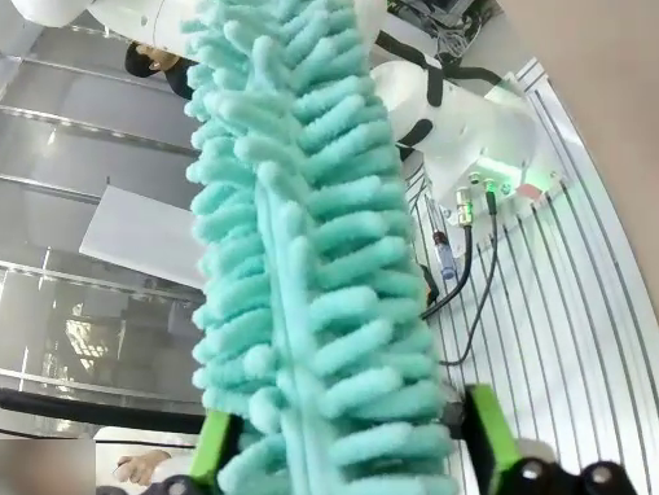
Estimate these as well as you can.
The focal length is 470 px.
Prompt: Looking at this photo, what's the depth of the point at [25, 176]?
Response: From the viewpoint of this photo, the point at [25, 176] is 2425 millimetres away.

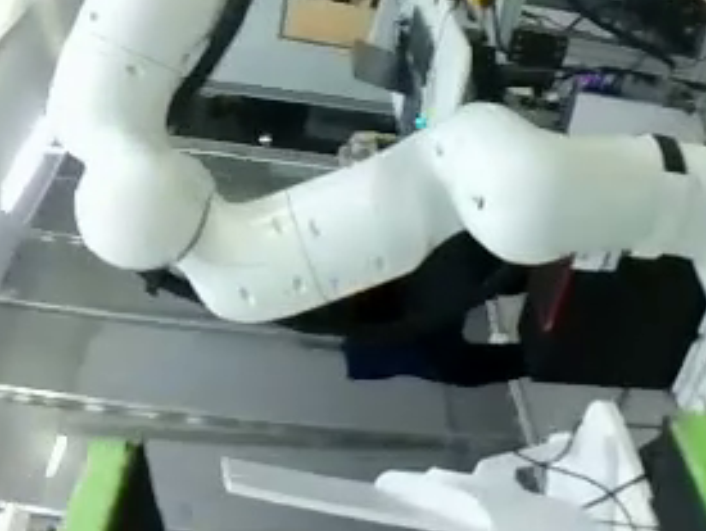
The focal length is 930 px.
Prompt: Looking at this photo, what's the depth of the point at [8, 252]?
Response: From the viewpoint of this photo, the point at [8, 252] is 3880 millimetres away.

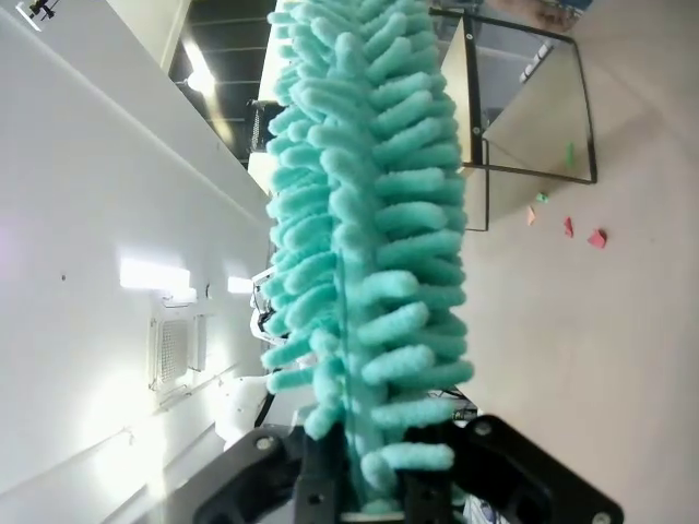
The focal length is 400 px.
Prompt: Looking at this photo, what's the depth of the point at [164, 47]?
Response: From the viewpoint of this photo, the point at [164, 47] is 4414 millimetres away.

